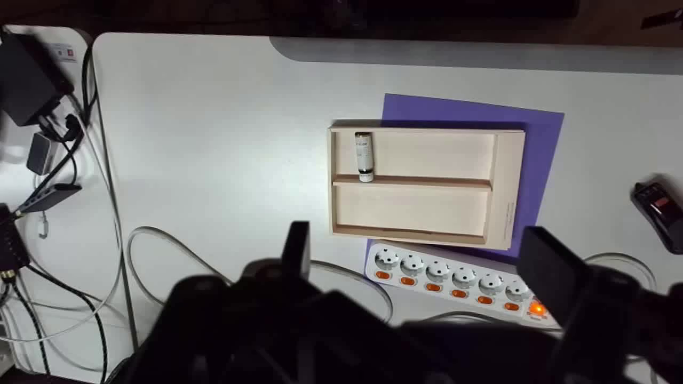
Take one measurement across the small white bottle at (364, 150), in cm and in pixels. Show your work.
Physical span ≈ 8.0 cm
Edge pixels: (363, 132), (366, 182)
Span in the image = √((366 - 363)² + (182 - 132)²) = 50 px
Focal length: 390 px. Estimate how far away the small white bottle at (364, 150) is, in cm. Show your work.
Depth = focal length × physical span / span in the image = 390 × 8.0 / 50 = 62.4 cm
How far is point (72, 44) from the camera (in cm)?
65.6
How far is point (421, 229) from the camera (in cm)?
64.7
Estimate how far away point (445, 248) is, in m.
0.650
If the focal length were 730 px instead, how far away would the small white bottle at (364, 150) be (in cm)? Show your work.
Depth = focal length × physical span / span in the image = 730 × 8.0 / 50 = 116.8 cm
